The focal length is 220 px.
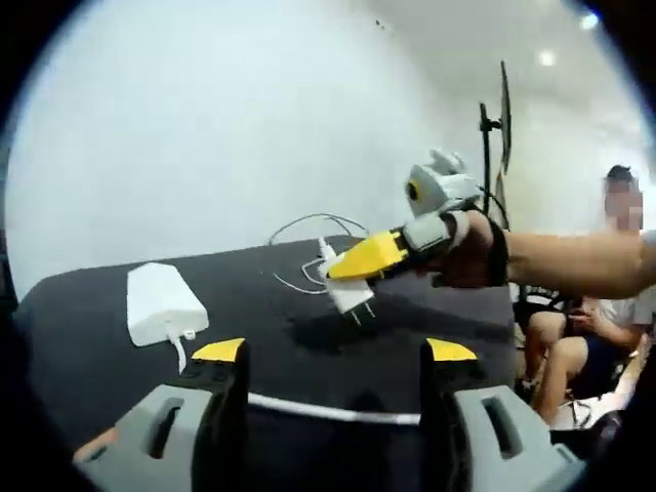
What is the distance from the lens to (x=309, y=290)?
359 mm

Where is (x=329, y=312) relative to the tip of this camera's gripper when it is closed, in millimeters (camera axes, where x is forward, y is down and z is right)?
(164, 38, -1)

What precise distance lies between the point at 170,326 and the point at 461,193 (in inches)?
12.99

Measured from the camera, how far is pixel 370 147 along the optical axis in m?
1.029

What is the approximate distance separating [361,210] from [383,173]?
29.2 centimetres

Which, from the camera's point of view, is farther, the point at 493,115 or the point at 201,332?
the point at 493,115

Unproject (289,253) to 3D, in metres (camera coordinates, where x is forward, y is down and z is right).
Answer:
(0.601, 0.018, -0.119)

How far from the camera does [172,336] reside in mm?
168

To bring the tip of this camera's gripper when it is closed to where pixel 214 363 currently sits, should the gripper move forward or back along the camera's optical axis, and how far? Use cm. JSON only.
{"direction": "back", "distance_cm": 4.5}

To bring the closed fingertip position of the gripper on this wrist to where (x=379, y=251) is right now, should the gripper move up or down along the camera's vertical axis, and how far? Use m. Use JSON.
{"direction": "up", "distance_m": 0.047}

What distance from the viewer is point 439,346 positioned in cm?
9.3

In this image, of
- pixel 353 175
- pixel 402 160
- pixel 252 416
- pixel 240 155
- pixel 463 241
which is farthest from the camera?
pixel 402 160

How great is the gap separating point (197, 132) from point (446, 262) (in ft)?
2.122

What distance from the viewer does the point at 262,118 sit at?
23.38 inches

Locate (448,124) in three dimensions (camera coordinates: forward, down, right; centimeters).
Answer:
(172.0, -125.3, 119.0)

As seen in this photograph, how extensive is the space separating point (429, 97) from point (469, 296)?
84.19 inches

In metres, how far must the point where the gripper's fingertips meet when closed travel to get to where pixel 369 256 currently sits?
0.064

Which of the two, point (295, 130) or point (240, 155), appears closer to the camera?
point (240, 155)

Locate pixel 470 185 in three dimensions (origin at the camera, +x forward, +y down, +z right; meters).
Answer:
(0.183, -0.064, 0.143)

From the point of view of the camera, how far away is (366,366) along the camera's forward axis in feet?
0.594

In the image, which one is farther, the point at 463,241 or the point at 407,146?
the point at 407,146

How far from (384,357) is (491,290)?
0.334m

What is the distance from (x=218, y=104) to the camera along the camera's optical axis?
1.546 ft

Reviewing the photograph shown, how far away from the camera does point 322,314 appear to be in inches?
11.11

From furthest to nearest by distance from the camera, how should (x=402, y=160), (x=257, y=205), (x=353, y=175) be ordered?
1. (x=402, y=160)
2. (x=353, y=175)
3. (x=257, y=205)

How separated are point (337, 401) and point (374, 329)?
0.395 feet

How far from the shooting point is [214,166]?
0.522 meters
